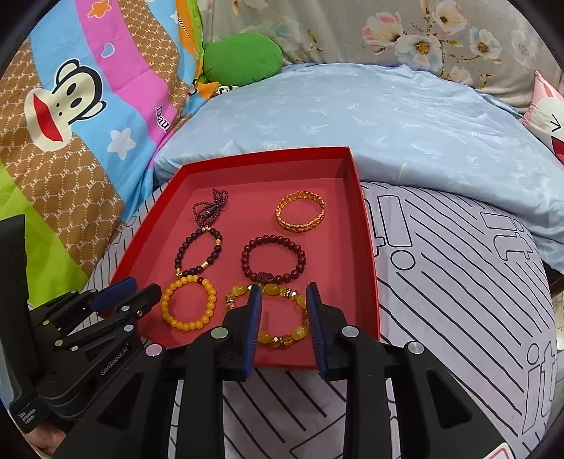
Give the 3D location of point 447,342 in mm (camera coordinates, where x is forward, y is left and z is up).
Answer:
(129, -139, -88)

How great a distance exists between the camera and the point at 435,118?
0.319 m

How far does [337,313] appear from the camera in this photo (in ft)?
0.306

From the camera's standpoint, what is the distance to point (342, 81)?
21.33 inches

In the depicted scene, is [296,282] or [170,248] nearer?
[296,282]

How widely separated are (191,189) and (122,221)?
158mm

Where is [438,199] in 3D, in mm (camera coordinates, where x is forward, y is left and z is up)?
(227, -201, 49)

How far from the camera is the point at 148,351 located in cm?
6.2

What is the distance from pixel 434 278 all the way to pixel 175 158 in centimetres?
43.8

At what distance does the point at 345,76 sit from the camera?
589 millimetres

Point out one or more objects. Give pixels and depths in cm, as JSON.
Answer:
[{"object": "pale blue pillow", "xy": [370, 116], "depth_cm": 33.5}]

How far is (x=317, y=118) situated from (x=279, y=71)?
25.15 inches

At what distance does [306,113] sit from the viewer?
0.370m

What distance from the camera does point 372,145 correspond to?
0.269 meters

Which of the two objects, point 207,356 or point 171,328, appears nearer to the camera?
point 207,356

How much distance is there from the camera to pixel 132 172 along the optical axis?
0.331m

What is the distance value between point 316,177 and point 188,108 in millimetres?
479

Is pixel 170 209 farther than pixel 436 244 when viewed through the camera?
Yes
